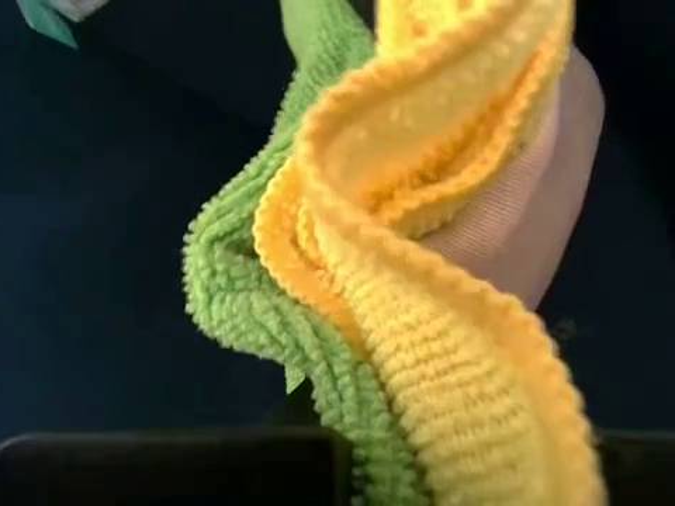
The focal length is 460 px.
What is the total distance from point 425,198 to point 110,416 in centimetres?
14.3

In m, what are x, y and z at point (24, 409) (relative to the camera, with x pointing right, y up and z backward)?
(-0.111, -0.056, -0.164)

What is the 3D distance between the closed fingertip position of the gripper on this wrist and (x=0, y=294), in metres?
0.159

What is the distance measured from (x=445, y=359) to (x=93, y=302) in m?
0.158

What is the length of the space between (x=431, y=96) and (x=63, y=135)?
0.590 ft

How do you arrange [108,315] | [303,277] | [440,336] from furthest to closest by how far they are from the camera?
[108,315] → [303,277] → [440,336]

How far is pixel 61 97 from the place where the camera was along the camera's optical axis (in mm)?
208

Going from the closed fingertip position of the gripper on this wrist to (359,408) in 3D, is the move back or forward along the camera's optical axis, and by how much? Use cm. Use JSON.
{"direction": "back", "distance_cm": 4.6}

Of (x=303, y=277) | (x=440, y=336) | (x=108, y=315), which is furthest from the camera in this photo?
(x=108, y=315)

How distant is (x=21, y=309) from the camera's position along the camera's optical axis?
6.93 inches

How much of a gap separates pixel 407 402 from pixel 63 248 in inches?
6.69

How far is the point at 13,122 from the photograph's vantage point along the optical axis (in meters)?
0.201

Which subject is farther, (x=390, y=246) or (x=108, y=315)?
(x=108, y=315)

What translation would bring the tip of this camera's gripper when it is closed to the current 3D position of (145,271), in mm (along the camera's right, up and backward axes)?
(-91, 13, -75)

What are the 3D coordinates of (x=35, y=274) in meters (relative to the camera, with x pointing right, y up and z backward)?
(-0.118, -0.009, -0.182)

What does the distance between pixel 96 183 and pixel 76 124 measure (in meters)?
0.033

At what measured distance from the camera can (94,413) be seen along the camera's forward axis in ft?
0.547

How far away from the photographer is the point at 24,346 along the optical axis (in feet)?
0.561

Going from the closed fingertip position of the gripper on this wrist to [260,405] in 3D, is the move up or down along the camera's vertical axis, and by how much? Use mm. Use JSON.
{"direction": "down", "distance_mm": 35}

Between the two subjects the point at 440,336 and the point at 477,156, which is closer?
the point at 440,336

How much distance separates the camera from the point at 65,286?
18.2 centimetres

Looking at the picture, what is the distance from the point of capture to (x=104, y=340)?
175mm

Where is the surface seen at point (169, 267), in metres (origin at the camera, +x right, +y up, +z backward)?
(-0.067, -0.006, -0.183)

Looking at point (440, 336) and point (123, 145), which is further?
point (123, 145)

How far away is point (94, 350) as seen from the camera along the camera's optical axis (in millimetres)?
173

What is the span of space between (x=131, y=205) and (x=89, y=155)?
3.3 cm

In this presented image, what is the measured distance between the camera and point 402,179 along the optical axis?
9.4cm
